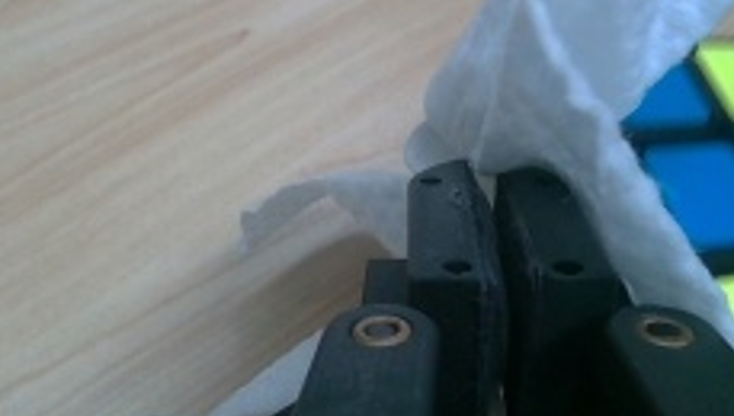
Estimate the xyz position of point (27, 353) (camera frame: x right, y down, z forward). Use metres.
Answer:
(-0.078, 0.034, 0.166)

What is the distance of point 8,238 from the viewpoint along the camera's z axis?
18.3 cm

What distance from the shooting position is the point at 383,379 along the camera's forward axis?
65 millimetres

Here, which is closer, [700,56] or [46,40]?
[700,56]

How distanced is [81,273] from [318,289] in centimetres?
5.9

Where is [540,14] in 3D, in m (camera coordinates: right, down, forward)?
(0.021, -0.023, 0.081)

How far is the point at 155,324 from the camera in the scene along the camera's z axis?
0.172 m

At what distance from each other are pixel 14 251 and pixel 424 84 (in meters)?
0.127

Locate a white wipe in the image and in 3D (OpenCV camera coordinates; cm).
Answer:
(572, 68), at (2.4, -1.6, 8.0)

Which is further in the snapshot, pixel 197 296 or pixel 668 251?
pixel 197 296

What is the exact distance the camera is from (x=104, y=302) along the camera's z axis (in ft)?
0.572

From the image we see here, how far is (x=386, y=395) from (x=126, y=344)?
0.401 ft

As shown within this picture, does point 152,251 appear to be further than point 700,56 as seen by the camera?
Yes

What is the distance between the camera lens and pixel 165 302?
6.91 inches

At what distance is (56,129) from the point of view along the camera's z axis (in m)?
0.204

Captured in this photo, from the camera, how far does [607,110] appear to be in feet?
0.259

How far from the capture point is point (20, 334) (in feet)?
0.553

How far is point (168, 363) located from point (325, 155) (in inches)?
2.88
